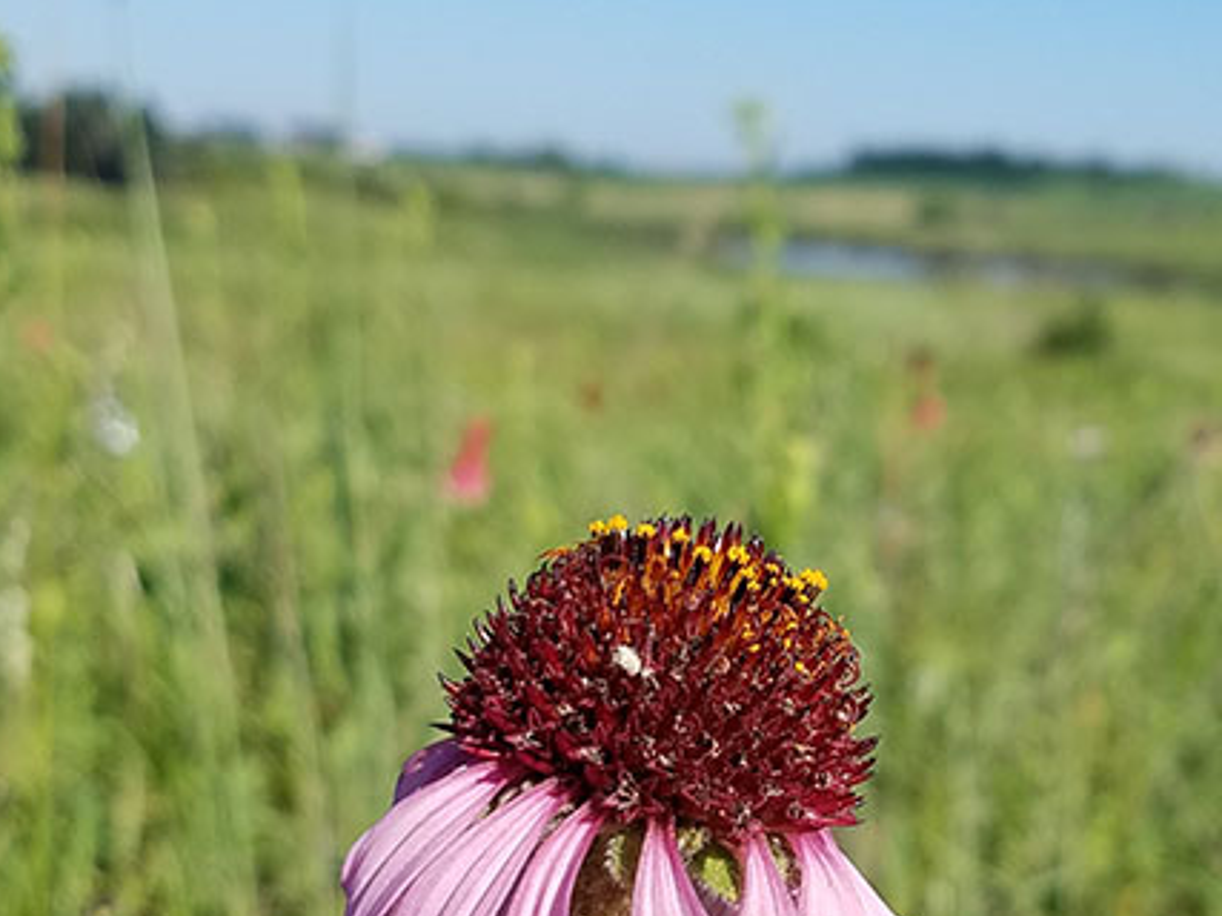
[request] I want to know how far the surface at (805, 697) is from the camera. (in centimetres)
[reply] About 19.0cm
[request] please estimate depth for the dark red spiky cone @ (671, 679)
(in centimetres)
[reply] About 18.8cm
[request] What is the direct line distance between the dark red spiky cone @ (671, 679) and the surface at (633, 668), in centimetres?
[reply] About 0.3cm
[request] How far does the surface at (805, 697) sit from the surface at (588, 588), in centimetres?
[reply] About 1.9cm
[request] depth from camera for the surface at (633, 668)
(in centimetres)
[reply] About 18.8cm
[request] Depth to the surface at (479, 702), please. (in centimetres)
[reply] About 18.8cm
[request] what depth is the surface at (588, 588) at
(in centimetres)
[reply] About 19.8cm
